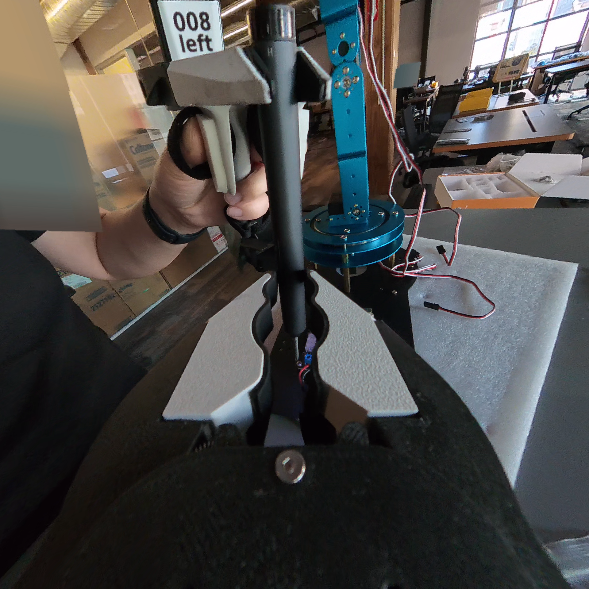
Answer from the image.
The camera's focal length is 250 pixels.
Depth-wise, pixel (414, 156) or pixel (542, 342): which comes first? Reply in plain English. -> Pixel (542, 342) is nearer the lens.
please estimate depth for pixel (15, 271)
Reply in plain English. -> 0.22 m from the camera.
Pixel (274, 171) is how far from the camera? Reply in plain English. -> Depth: 0.11 m.
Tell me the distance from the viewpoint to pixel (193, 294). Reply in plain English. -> It's roughly 2.40 m from the lens.
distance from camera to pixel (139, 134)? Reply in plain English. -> Looks like 2.07 m.
